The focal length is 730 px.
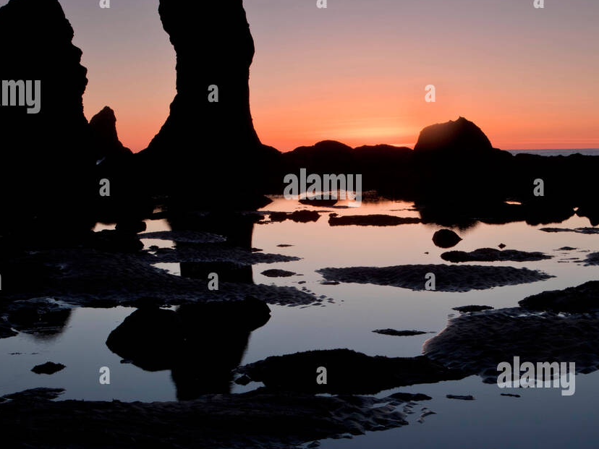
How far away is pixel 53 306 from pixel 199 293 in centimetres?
511

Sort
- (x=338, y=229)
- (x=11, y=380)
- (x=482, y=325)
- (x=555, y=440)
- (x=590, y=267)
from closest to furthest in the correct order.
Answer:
(x=555, y=440) < (x=11, y=380) < (x=482, y=325) < (x=590, y=267) < (x=338, y=229)

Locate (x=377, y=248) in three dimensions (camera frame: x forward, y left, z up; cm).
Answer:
(4098, -436, -134)

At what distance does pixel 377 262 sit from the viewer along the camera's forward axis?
115ft

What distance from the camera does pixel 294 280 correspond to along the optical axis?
3087cm

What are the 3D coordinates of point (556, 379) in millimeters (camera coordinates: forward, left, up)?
(16228, -5750, -3479)

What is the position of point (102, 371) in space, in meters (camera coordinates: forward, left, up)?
(17.26, 4.59, -3.44)

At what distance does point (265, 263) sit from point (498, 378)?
20.0 m

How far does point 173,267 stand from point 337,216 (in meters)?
30.0

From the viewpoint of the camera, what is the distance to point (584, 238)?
4456cm

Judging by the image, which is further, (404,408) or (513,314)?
(513,314)

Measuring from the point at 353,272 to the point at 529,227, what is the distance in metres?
24.4

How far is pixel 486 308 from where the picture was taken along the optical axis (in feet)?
79.2

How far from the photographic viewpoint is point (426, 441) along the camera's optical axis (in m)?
12.5

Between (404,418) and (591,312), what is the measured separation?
1180 centimetres

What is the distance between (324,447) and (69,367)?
25.8 ft

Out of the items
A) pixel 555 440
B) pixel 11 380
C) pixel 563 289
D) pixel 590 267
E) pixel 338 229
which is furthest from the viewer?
pixel 338 229

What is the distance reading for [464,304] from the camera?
25200mm

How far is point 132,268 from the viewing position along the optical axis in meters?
31.2

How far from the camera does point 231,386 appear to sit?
52.9ft

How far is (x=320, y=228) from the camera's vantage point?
173 feet

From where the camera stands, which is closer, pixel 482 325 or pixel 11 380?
pixel 11 380

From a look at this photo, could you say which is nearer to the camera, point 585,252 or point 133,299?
point 133,299
